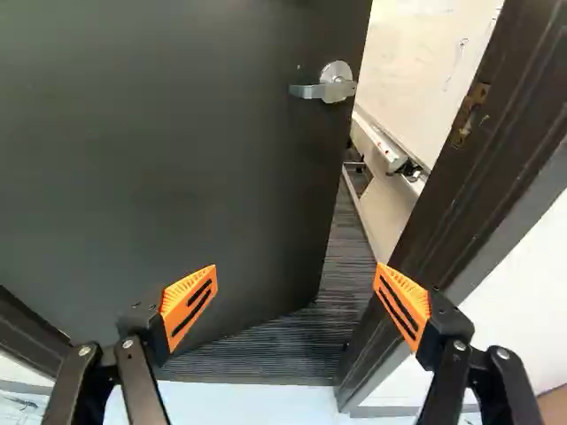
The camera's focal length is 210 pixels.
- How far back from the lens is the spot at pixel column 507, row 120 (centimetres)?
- 19.4 cm
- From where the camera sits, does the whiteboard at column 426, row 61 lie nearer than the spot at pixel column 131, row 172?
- No
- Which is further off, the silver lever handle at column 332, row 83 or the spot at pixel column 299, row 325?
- The spot at pixel column 299, row 325
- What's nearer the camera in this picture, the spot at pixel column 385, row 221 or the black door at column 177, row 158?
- The black door at column 177, row 158
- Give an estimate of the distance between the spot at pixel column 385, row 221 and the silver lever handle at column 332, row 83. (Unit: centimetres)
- 107.9 cm
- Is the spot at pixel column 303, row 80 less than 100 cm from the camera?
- Yes
